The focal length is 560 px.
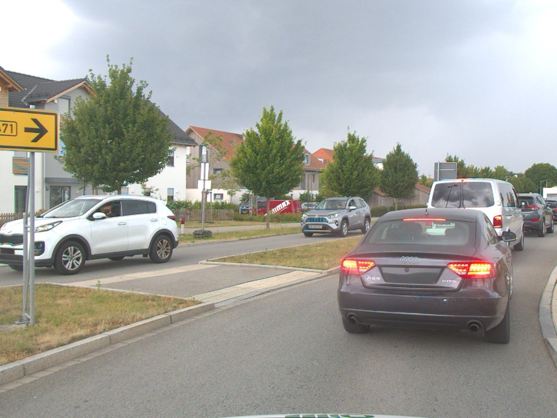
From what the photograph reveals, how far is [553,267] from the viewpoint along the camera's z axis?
12.1m

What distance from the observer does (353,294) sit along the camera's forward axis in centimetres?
566

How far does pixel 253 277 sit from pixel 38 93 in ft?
108

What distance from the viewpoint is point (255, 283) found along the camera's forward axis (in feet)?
34.6

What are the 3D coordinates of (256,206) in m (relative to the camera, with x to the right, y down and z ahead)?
(-2.00, -0.24, 50.16)

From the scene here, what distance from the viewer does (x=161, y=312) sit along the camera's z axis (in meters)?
7.43

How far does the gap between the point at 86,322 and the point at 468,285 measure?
416 centimetres

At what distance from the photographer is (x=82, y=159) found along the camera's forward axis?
22.2 metres

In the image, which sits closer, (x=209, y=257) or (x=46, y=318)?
(x=46, y=318)

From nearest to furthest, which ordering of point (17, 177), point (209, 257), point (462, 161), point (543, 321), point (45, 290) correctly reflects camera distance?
point (543, 321)
point (45, 290)
point (209, 257)
point (17, 177)
point (462, 161)

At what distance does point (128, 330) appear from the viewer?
652cm

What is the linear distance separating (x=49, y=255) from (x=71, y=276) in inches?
26.5

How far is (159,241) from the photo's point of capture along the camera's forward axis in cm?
1413

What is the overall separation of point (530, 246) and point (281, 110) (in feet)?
61.9

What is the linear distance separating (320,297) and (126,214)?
20.3ft

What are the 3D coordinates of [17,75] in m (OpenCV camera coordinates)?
(-18.48, -9.00, 40.49)

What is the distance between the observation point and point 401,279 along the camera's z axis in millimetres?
5463

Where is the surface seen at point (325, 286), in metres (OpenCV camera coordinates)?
(0.86, 1.35, 10.35)

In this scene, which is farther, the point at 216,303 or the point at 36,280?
the point at 36,280

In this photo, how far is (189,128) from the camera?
2706 inches

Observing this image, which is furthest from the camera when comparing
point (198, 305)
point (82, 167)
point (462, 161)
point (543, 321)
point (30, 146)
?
point (462, 161)

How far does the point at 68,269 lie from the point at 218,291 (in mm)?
4050

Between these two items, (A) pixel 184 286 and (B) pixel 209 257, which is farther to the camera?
(B) pixel 209 257
